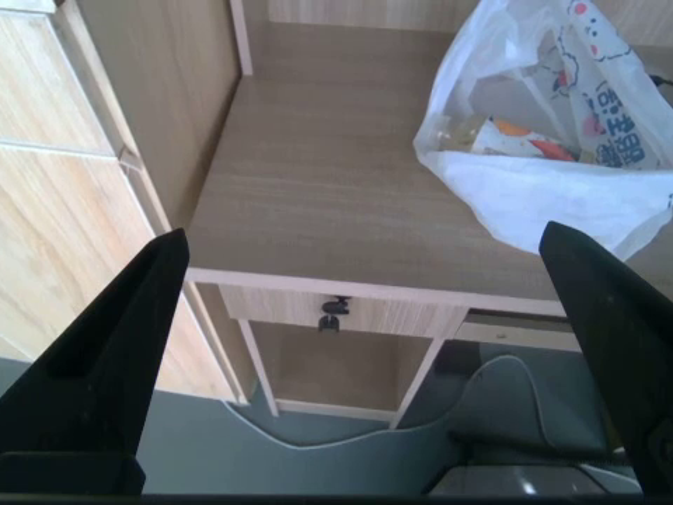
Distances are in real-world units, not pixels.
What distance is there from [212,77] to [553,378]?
1005mm

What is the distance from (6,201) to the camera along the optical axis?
1.583ft

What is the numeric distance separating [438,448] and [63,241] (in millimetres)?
854

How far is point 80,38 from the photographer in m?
0.326

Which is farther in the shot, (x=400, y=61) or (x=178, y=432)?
(x=178, y=432)

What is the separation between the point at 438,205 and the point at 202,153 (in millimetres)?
287

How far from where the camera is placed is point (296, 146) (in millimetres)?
571

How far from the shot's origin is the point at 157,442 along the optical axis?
101.7 cm

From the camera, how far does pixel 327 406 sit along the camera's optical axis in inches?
38.49

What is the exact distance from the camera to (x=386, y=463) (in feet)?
3.302

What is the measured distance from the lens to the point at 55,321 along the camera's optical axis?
75.0cm

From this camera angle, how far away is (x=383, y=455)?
101.6 cm

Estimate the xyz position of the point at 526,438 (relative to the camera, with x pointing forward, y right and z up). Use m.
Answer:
(1.045, 0.415, -0.410)

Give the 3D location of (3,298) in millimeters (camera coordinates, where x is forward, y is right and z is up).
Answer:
(705, -520, -71)

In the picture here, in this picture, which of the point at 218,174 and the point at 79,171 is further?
the point at 218,174

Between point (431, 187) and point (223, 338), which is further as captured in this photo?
point (223, 338)

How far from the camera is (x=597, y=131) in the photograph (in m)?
0.529

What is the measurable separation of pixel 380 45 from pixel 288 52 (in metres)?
0.138

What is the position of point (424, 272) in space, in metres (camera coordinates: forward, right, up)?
(0.474, 0.085, -0.021)

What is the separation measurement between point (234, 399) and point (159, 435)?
20.9 cm

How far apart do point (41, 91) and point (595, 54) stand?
0.496 metres

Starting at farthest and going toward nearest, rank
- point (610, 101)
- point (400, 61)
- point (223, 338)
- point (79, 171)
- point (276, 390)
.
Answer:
point (276, 390)
point (223, 338)
point (400, 61)
point (610, 101)
point (79, 171)

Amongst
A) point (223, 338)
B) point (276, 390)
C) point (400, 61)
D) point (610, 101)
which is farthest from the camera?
point (276, 390)
